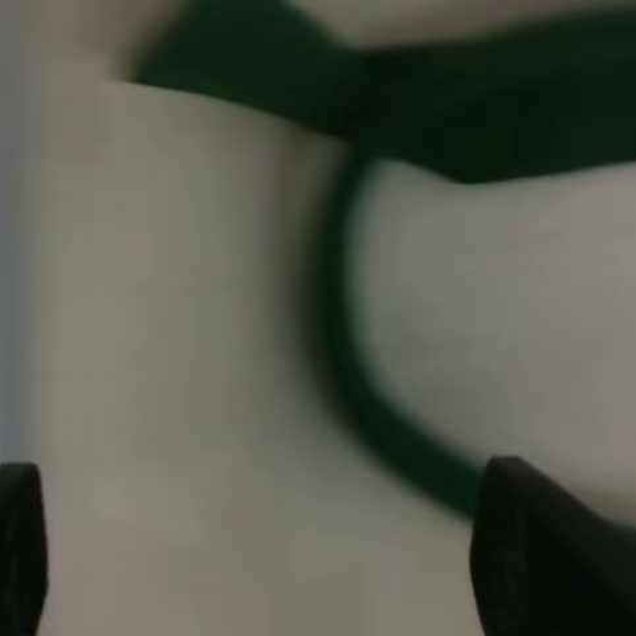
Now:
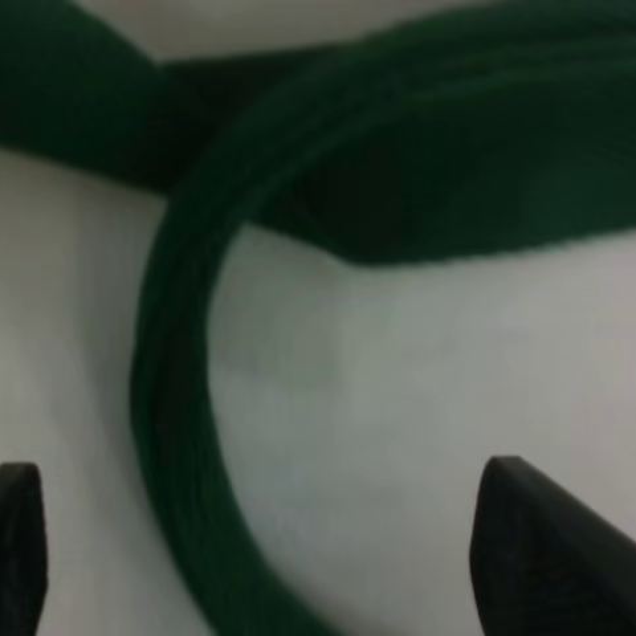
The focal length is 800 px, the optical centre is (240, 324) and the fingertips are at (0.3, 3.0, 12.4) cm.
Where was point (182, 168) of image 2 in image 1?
[351, 127]
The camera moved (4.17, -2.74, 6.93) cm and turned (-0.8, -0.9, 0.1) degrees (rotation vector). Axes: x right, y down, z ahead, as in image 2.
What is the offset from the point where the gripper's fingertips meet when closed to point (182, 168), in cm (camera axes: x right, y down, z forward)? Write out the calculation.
Same point in image 1: (351, 127)
Lens distortion: small
Without the rotation = (351, 127) rotated by (0.8, 0.9, -0.1) degrees = (364, 114)
Disparity in x = 364 - 182 = 182 px
Pixels from centre = 364 - 240 = 124 px
Depth = (focal length × move right - pixels from centre × move ahead) / disparity = (800 × 4.17 - 124 × 6.93) / 182 = (3336 - 859.32) / 182 = 2476.68 / 182 = 13.6 cm
Right of the camera = (x - centre x) × depth / focal length = (182 - 240) × 13.6 / 800 = -1.0 cm
Down from the camera = (y - centre y) × depth / focal length = (168 - 324) × 13.6 / 800 = -2.7 cm
From the fingertips = (right, down, depth) - fingertips = (-1.0, -2.7, 13.6) - (0.3, 3.0, 12.4) = (-1.3, -5.7, 1.2) cm
If I closed now, would that point be between the fingertips? no
